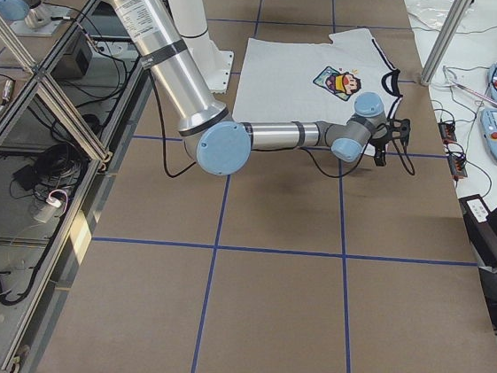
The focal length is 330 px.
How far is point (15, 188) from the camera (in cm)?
196.4
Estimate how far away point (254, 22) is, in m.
1.716
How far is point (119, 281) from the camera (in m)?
0.964
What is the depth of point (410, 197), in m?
1.124
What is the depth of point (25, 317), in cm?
156.6
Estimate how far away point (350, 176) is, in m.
1.172
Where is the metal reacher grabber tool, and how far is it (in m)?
(450, 77), 1.621 m
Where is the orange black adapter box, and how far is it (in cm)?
(446, 129), 138.4 cm
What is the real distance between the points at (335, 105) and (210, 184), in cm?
60.6
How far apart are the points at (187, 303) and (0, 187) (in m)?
1.765
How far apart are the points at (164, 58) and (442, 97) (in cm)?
136.3
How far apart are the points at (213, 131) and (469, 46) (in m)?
1.709
